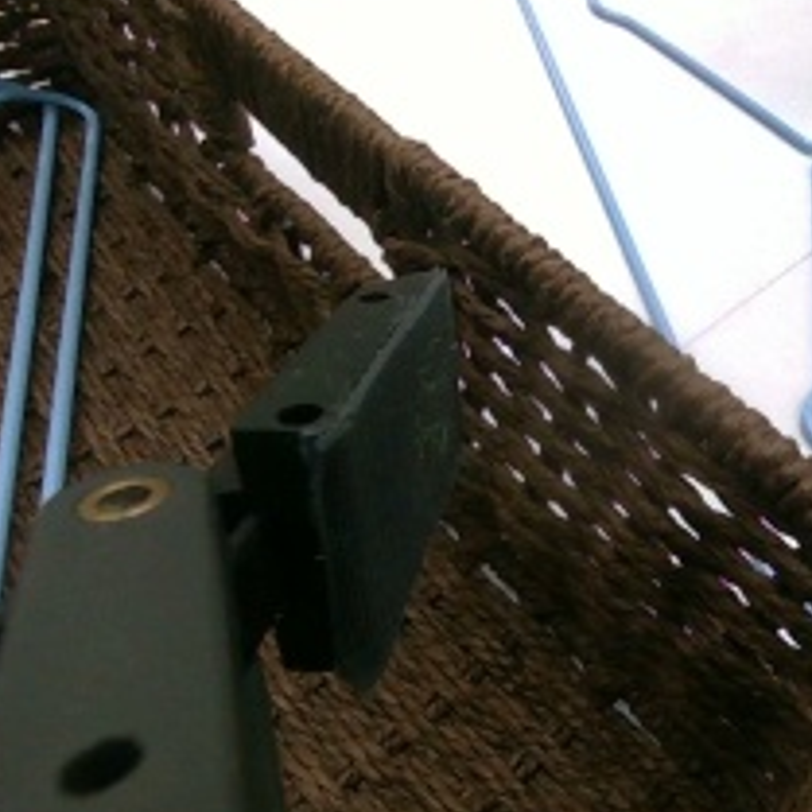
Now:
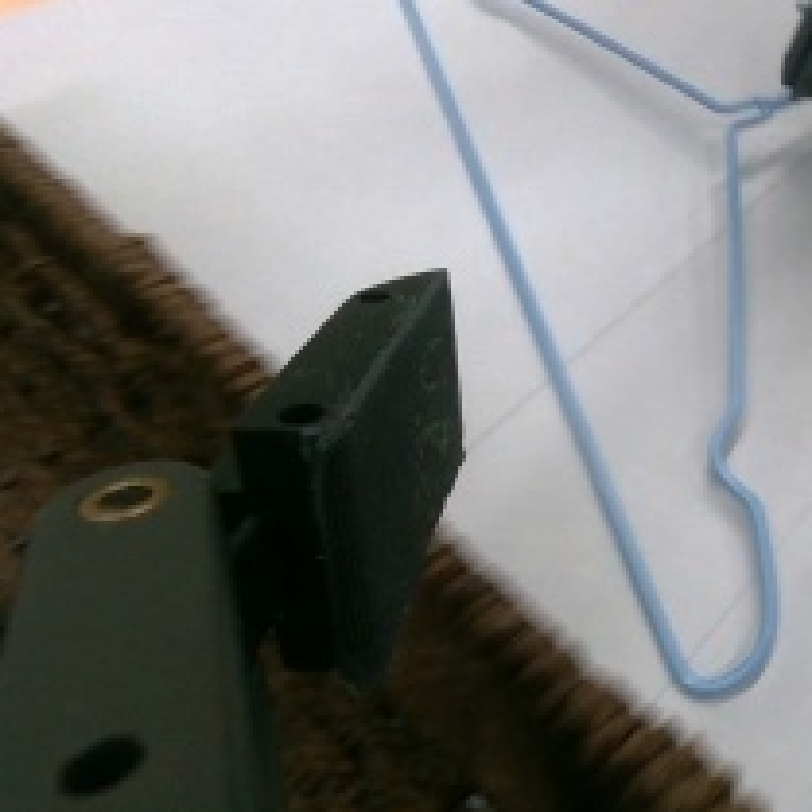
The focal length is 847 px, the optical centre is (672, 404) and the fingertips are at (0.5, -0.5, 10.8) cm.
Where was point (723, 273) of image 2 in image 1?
[811, 288]
